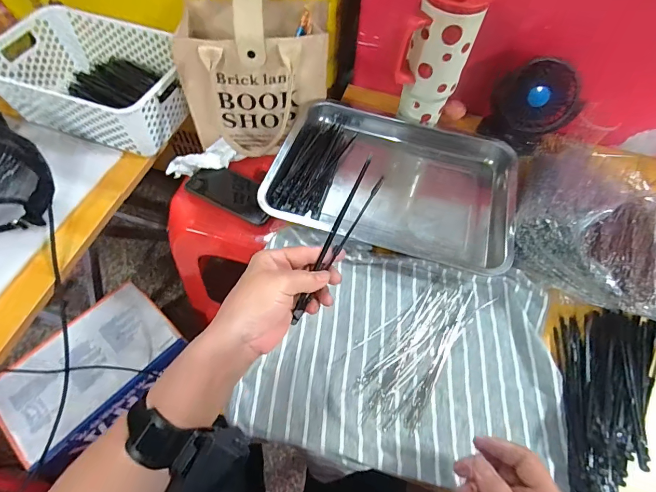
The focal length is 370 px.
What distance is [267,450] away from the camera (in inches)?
34.01

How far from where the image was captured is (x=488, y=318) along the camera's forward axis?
1.549ft

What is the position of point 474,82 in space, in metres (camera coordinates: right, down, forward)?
(0.253, -0.282, 0.637)

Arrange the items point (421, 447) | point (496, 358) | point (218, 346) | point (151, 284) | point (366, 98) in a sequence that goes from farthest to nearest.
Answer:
1. point (151, 284)
2. point (366, 98)
3. point (496, 358)
4. point (421, 447)
5. point (218, 346)

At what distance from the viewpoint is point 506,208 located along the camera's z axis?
521mm

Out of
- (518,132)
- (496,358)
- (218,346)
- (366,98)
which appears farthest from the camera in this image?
(366,98)

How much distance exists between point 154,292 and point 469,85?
92.6cm

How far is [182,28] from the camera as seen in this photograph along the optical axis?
1.794 ft

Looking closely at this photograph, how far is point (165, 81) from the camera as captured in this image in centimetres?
58.1

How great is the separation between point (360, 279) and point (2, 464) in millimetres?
937

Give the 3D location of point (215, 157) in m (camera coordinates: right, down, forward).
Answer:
(-0.202, -0.159, 0.664)

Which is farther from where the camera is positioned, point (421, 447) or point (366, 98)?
point (366, 98)

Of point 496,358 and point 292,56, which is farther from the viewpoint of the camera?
point 292,56

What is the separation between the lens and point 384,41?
2.041 feet

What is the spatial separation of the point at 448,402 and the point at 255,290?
0.265 metres

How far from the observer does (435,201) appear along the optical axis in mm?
570

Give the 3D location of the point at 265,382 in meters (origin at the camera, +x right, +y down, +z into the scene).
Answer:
(-0.071, 0.155, 0.421)

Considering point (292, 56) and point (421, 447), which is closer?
point (421, 447)

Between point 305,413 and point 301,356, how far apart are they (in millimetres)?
62

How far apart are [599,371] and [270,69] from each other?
23.08 inches

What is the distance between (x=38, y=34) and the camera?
26.34 inches

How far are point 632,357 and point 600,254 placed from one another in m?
0.129

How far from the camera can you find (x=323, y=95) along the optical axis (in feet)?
2.015
